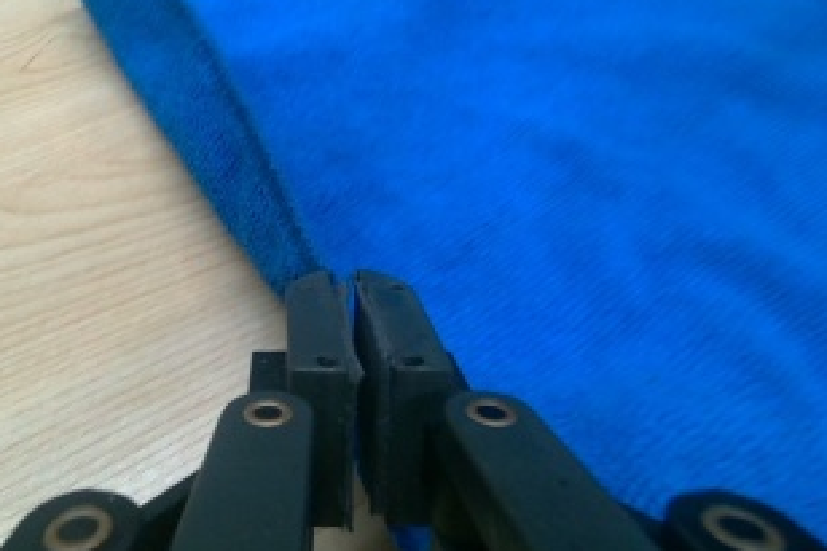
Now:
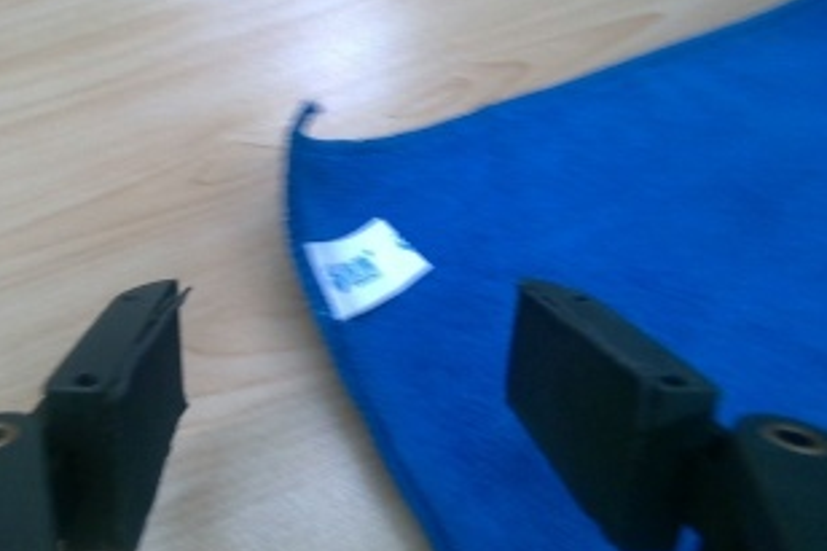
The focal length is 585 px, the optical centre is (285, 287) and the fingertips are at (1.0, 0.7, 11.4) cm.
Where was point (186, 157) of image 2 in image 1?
[16, 48]
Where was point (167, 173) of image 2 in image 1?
out of view
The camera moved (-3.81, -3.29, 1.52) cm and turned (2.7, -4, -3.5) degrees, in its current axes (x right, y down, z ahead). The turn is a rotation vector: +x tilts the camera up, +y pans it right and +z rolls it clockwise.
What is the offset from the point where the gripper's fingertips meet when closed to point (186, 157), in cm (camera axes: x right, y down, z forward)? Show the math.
Match in image 1: (16, 48)
Lens distortion: small
Corrected for the turn = (16, 48) rotated by (-2.7, 4, 3.5) degrees = (82, 72)
Shift in x = 82 - 186 = -104 px
Pixels from centre = 82 - 285 = -203 px
Depth = (focal length * move right - pixels from centre * move ahead) / shift = (585 * (-3.81) - (-203) * 1.52) / (-104) = (-2228.85 - (-308.56)) / (-104) = -1920.29 / (-104) = 18.5 cm
Right of the camera = (x - centre x) * depth / focal length = (186 - 285) * 18.5 / 585 = -3.1 cm
Down from the camera = (y - centre y) * depth / focal length = (157 - 287) * 18.5 / 585 = -4.1 cm
Offset = (right, down, depth) - fingertips = (-3.1, -4.1, 18.5) - (1.0, 0.7, 11.4) = (-4.1, -4.8, 7.1) cm
If I closed now, would that point be between the fingertips? no
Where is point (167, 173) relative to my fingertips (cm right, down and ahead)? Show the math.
Match in image 1: out of view, so can't triangulate
Depth by eye ~ 17.9 cm
Right of the camera = (x - centre x) * depth / focal length = (167 - 285) * 17.9 / 585 = -3.6 cm
Down from the camera = (y - centre y) * depth / focal length = (173 - 287) * 17.9 / 585 = -3.5 cm
Offset = (right, down, depth) - fingertips = (-3.6, -3.5, 17.9) - (1.0, 0.7, 11.4) = (-4.6, -4.2, 6.5) cm
If I closed now, would that point be between the fingertips? no
